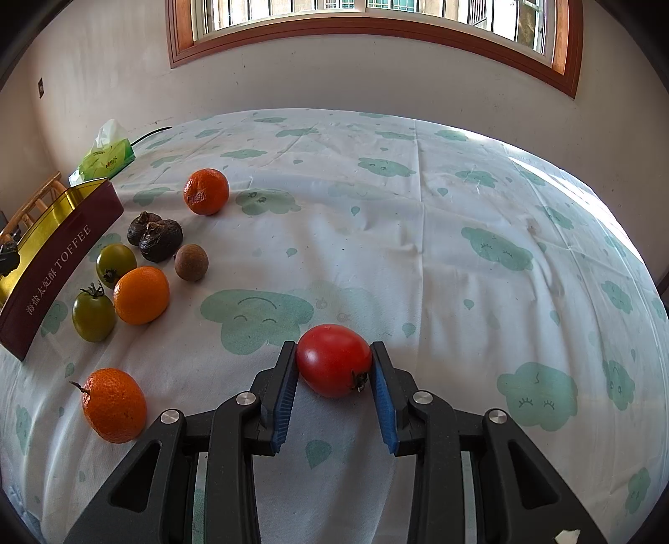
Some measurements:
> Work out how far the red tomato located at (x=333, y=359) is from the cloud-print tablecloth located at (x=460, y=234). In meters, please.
Around 0.154m, point to point.
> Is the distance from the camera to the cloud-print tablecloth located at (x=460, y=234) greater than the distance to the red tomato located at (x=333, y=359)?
yes
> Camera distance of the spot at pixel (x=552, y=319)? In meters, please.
Somewhere near 0.135m.
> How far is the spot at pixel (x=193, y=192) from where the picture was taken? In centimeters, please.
I'd estimate 18.9cm.
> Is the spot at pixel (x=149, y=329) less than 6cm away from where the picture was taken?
no
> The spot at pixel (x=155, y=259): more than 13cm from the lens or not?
yes
